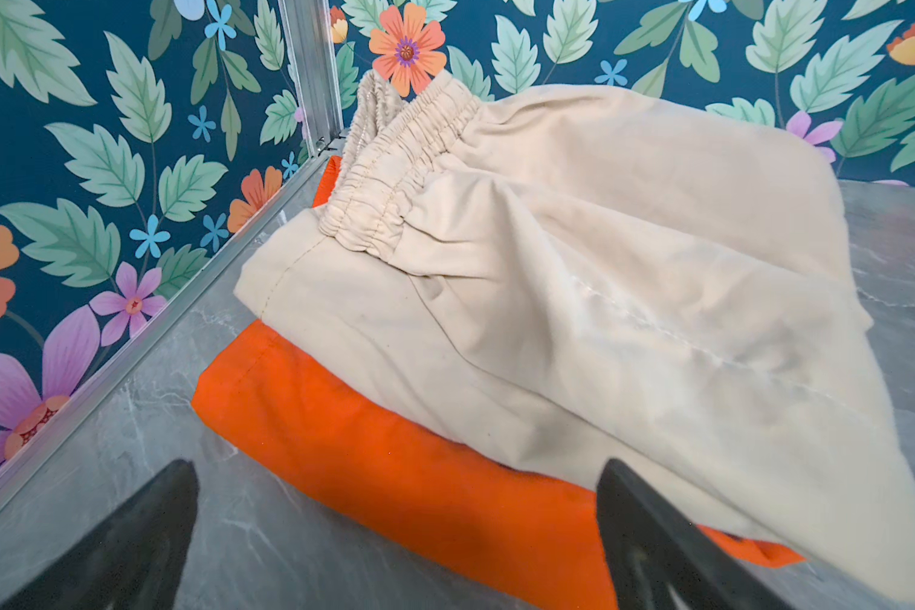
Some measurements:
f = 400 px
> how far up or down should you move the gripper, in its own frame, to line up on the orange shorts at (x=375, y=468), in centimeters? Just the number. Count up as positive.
-6.3
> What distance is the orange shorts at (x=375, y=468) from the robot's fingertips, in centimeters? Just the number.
8.2
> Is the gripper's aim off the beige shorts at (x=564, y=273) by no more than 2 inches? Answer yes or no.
No.
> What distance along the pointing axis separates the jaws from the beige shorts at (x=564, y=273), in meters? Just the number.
0.083
